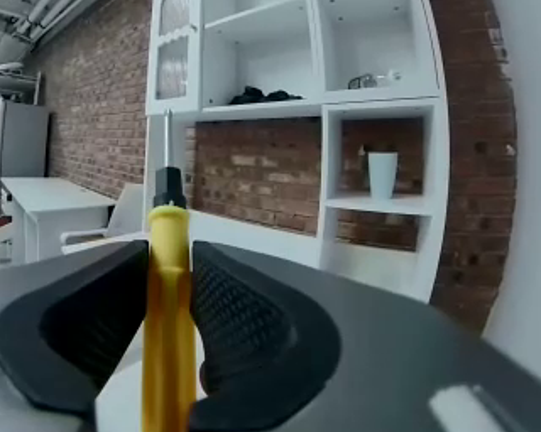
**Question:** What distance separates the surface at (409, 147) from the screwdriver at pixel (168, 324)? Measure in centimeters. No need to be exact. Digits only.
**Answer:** 99

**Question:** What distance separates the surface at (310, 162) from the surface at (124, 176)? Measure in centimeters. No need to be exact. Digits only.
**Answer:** 125

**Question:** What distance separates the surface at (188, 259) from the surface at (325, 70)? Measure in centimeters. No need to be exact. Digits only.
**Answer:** 70

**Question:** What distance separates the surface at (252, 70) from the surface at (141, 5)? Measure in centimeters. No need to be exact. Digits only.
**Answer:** 122

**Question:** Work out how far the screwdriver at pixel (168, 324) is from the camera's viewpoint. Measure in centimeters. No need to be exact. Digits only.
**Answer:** 11

